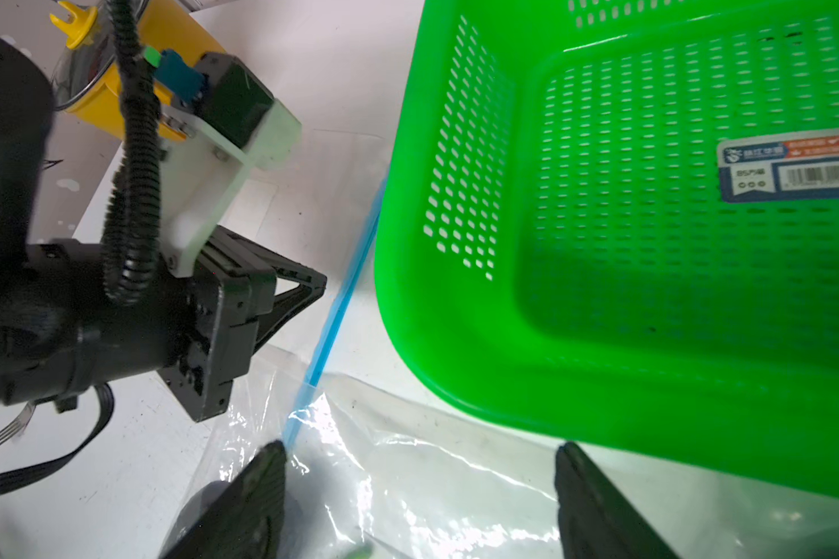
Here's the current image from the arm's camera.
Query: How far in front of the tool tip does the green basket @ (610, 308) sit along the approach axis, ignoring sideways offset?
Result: 110mm
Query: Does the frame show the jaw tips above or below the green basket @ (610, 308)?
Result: below
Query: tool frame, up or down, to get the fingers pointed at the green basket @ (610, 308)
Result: down
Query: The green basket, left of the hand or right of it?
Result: right
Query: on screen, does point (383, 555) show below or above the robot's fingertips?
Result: below
